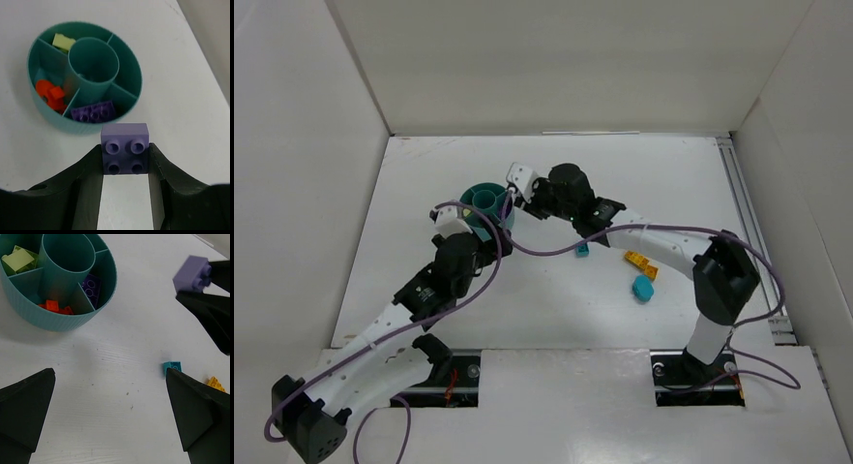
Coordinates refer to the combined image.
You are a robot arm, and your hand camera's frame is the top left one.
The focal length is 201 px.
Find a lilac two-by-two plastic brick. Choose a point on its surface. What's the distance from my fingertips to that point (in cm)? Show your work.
Where the fingertips would meet: pixel (126, 148), depth: about 14.9 cm
Lilac two-by-two plastic brick: pixel (124, 139), depth: about 12.8 cm
Forward = object depth - fingertip depth = 12.8 - 14.9 = -2.1 cm
Right of the fingertips: about 0.0 cm
Down from the fingertips: about -0.8 cm
Total distance = sqrt(forward^2 + right^2 + down^2) = sqrt((-2.1)^2 + 0.0^2 + (-0.8)^2) = 2.2 cm
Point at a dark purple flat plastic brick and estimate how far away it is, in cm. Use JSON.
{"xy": [92, 112], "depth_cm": 29.1}
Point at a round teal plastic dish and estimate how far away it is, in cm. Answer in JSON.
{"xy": [136, 81], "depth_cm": 29.6}
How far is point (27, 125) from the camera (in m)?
0.297
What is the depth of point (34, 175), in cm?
28.4
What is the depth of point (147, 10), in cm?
46.3
